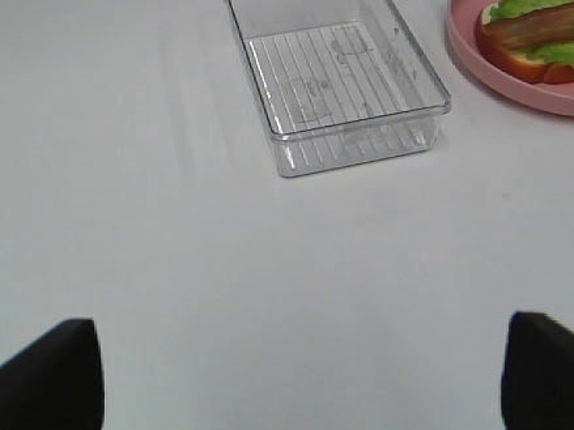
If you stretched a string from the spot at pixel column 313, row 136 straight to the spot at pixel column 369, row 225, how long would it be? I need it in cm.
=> 7.3 cm
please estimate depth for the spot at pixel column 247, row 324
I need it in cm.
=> 40.0 cm
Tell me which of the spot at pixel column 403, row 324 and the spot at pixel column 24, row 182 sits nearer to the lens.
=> the spot at pixel column 403, row 324
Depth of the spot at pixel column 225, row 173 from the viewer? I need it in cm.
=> 47.8 cm
